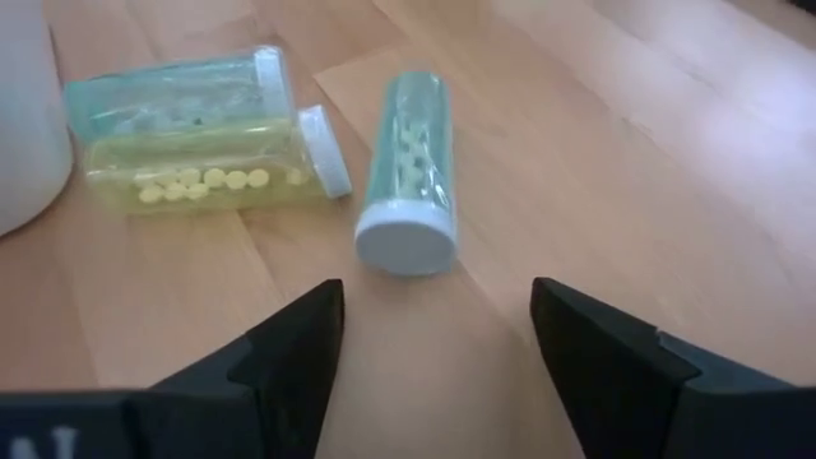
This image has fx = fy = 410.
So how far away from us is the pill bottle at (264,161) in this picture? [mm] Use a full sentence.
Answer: The depth of the pill bottle at (264,161) is 114 mm.
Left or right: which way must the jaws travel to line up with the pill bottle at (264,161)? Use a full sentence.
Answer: To line up with the pill bottle at (264,161), the gripper must shift left.
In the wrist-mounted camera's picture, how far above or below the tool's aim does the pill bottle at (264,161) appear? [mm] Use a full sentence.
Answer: Looking through the wrist camera, the vertical separation between the gripper's forward line and the pill bottle at (264,161) is 34 mm up.
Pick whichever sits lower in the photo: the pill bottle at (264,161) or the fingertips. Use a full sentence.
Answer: In the photo, the fingertips appear lower than the pill bottle at (264,161).
